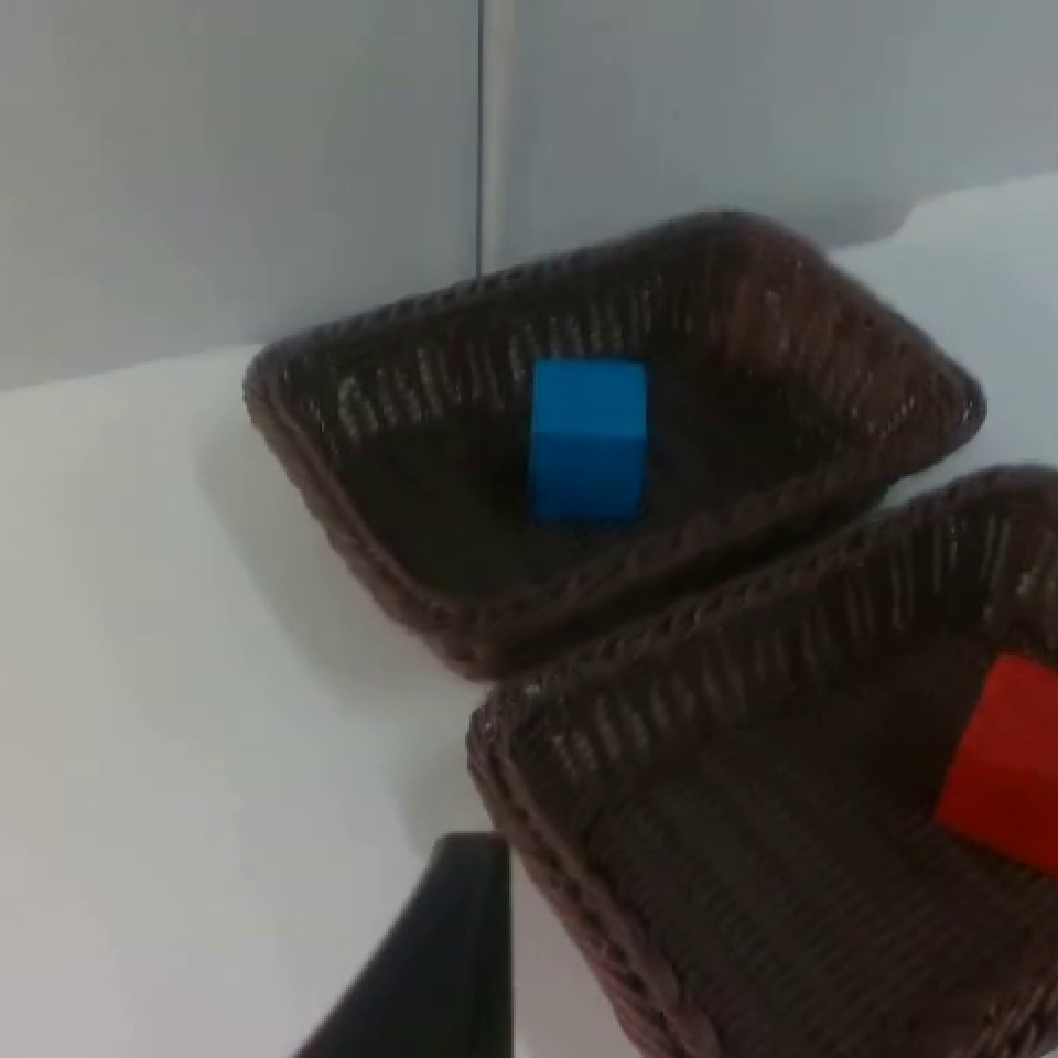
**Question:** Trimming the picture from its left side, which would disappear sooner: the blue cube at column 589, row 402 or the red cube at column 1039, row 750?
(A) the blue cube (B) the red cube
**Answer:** A

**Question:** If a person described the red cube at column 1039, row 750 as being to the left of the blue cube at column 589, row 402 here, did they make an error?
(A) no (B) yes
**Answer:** B

